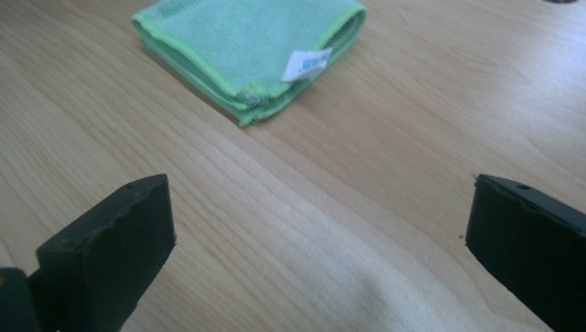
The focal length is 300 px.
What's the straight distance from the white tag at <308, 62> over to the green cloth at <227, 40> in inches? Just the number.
2.4

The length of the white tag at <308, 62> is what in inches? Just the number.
1.0

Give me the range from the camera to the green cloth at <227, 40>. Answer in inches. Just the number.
8.0

